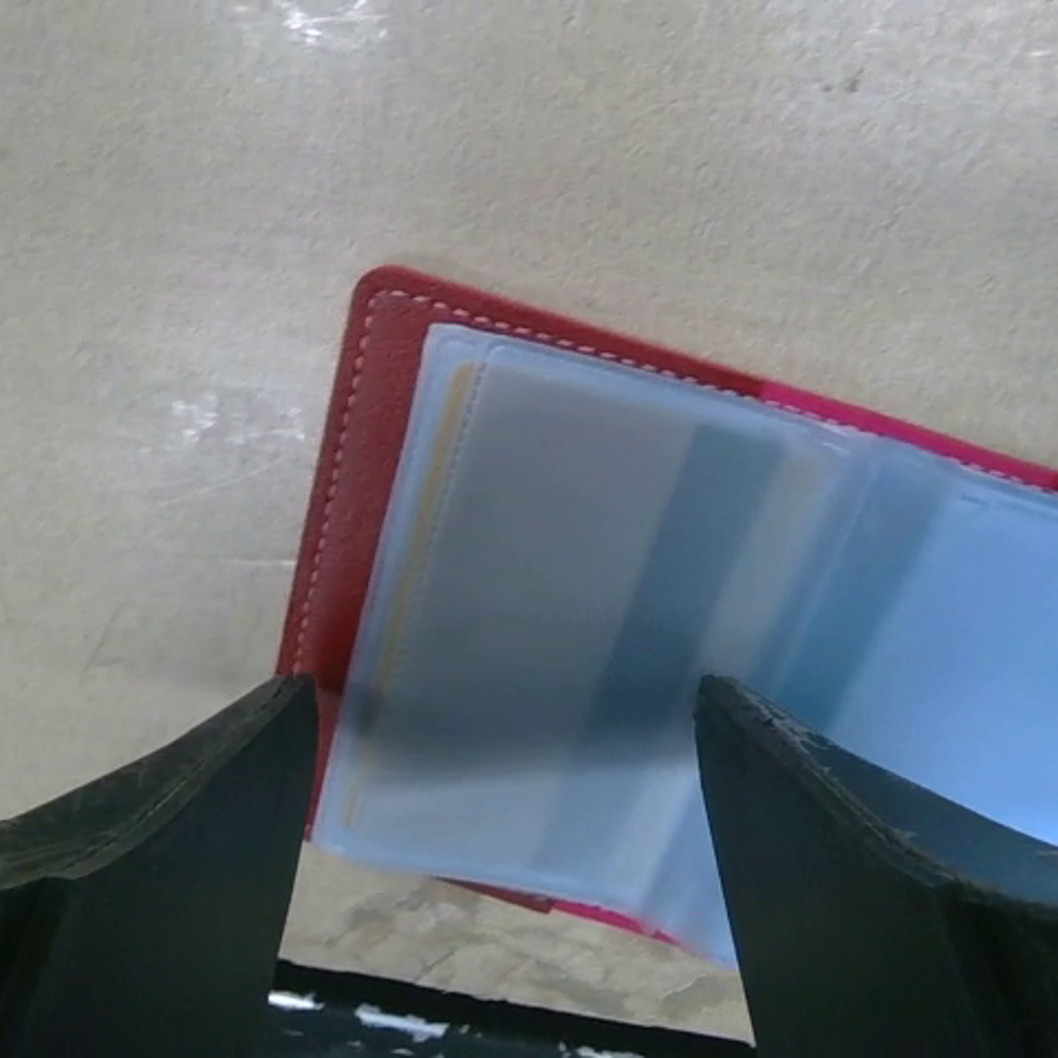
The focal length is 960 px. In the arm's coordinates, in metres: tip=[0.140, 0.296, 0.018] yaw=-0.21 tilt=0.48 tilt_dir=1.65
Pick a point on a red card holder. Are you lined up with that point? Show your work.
Red card holder: pixel (404, 298)
Spot straight below the gripper: (511, 686)
Offset right in the picture ~ -0.016 m
Offset up in the picture ~ 0.061 m
Picture right, in the arm's axes = (cos(yaw), sin(yaw)) = (cos(-0.21), sin(-0.21)) = (0.978, -0.208)
Picture up, in the arm's axes = (-sin(yaw), cos(yaw)) = (0.208, 0.978)
Move = offset right * picture right + offset up * picture up = -0.016 * (0.978, -0.208) + 0.061 * (0.208, 0.978) = (-0.003, 0.063) m
Goal = tip + move = (0.140, 0.296) + (-0.003, 0.063) = (0.137, 0.359) m
Distance to move = sqrt((-0.003)**2 + 0.063**2) = 0.063 m
Lined up (within 0.02 m)? 0.063 >= 0.02, so no
